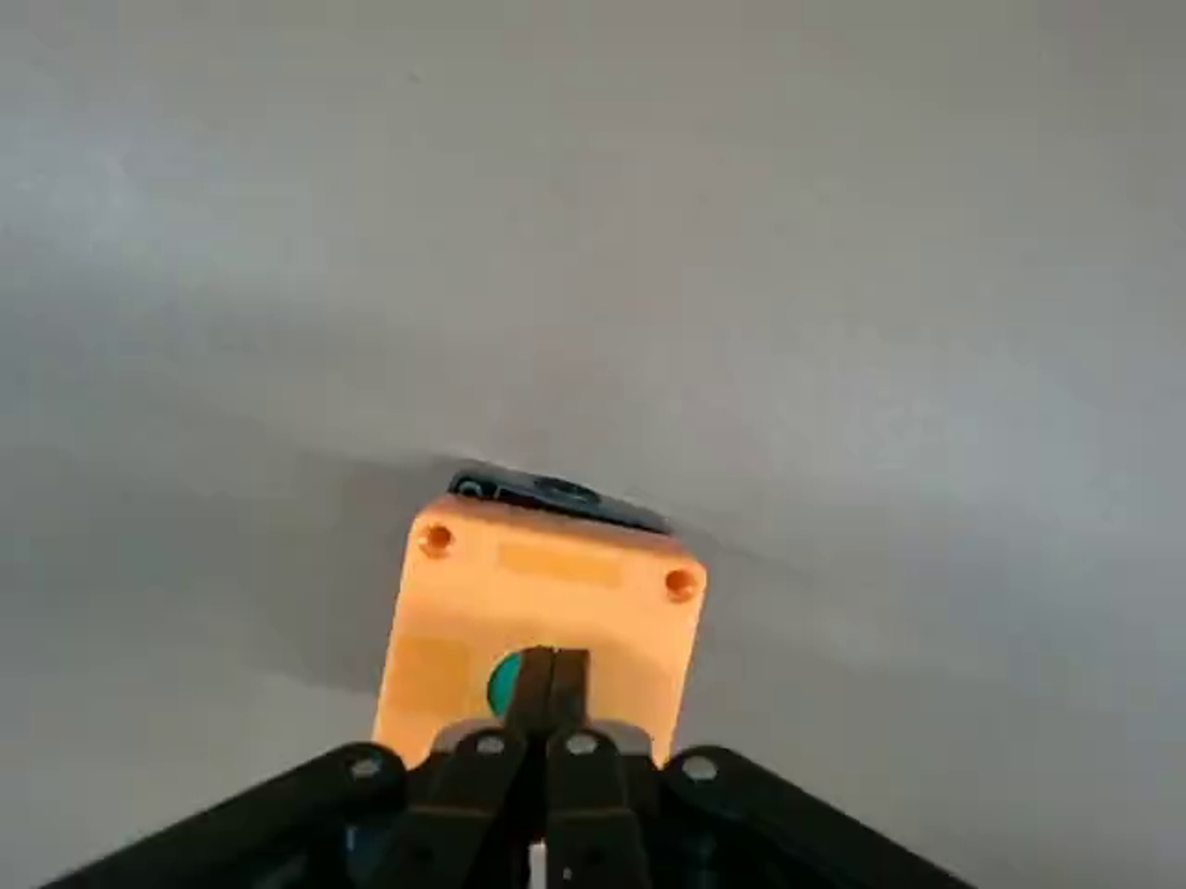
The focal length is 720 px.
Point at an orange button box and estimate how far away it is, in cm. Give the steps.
Location: (540, 621)
Edge pixels: (396, 604), (691, 658)
Span in pixels = √((691 - 396)² + (658 - 604)²) = 300 px
Real span ≈ 7.1 cm
Distance = focal length · real span / span in pixels = 720 · 7.1 / 300 = 17.0 cm
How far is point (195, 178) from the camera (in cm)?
22.6
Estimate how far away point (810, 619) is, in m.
0.251
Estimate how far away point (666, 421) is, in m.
0.242
